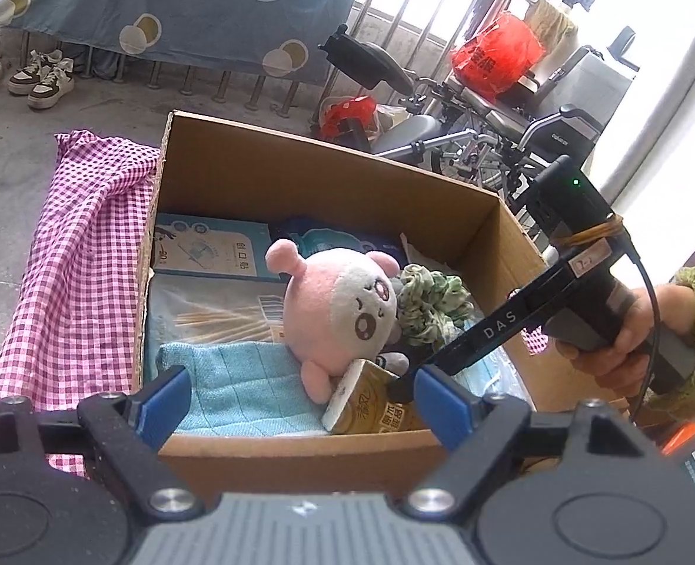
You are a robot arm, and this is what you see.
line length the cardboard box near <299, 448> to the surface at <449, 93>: 1627 mm
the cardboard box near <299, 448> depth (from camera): 182 mm
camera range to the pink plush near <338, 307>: 310 mm
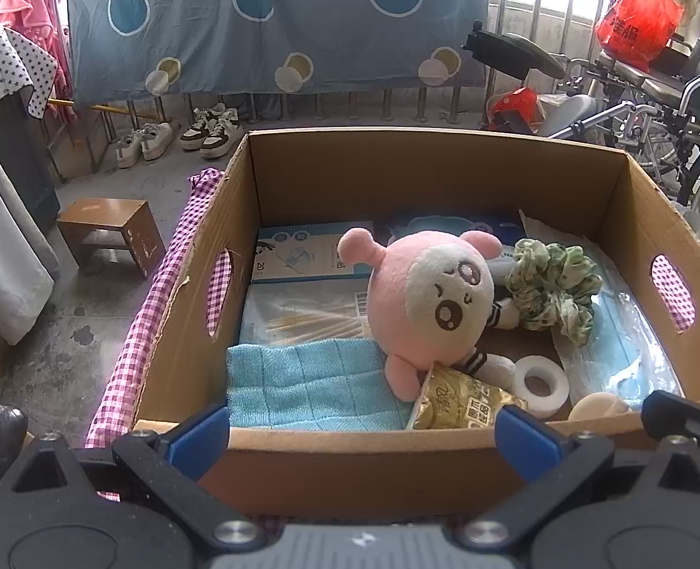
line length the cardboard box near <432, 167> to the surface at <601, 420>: 283 mm
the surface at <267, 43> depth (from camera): 1518 mm
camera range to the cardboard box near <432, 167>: 382 mm
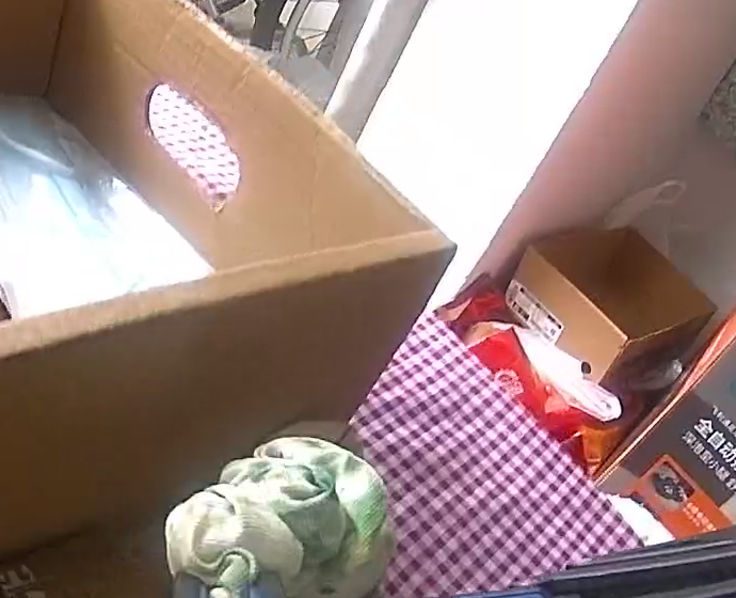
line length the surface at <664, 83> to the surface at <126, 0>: 995 mm
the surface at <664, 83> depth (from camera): 1160 mm
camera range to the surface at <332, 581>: 155 mm
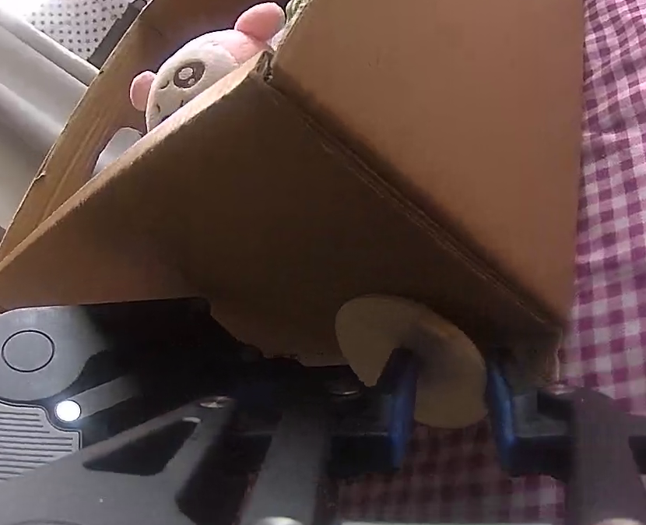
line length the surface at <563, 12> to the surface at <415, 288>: 140 mm
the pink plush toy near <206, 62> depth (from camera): 323 mm
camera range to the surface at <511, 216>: 150 mm
